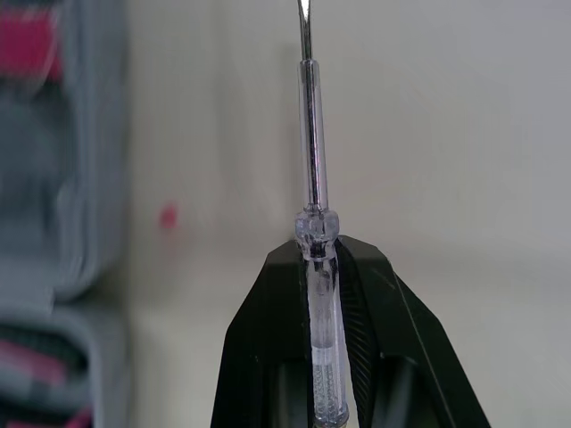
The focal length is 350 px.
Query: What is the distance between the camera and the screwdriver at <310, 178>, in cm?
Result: 10.8 centimetres
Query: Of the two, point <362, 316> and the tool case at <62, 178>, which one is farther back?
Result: the tool case at <62, 178>
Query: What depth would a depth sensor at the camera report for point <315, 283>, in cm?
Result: 9.4 centimetres
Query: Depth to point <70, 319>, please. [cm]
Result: 12.2 centimetres
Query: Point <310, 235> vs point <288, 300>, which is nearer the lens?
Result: point <288, 300>
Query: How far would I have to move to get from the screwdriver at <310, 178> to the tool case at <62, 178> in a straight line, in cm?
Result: 8.0 centimetres
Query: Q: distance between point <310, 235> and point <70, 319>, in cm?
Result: 9.3 centimetres
